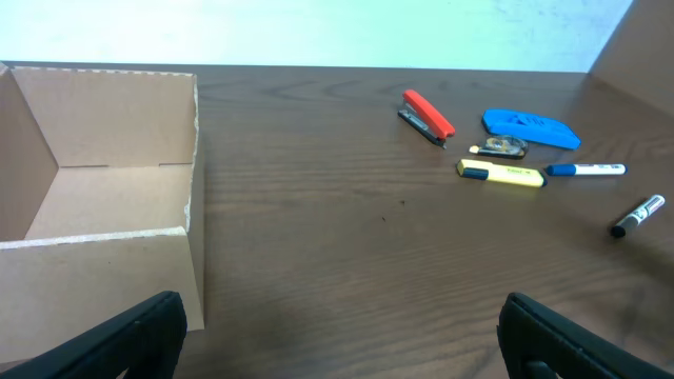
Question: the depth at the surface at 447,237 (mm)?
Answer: 343

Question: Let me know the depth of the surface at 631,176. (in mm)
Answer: 511

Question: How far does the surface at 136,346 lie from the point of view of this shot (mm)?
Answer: 74

